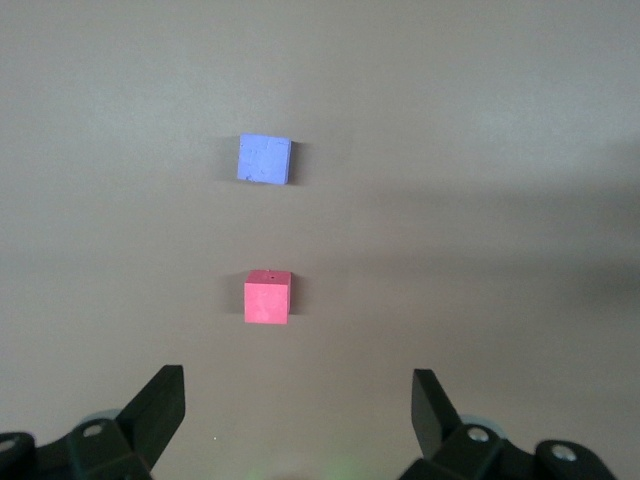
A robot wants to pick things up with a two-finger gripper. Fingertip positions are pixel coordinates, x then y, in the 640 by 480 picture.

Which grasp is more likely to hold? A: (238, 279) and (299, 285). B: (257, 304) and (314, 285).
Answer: A

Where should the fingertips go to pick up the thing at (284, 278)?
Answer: [[242, 294], [296, 297]]

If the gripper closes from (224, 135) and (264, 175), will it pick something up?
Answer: No

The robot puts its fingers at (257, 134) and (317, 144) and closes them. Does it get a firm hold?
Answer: No

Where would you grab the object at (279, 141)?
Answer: [[235, 154], [296, 162]]

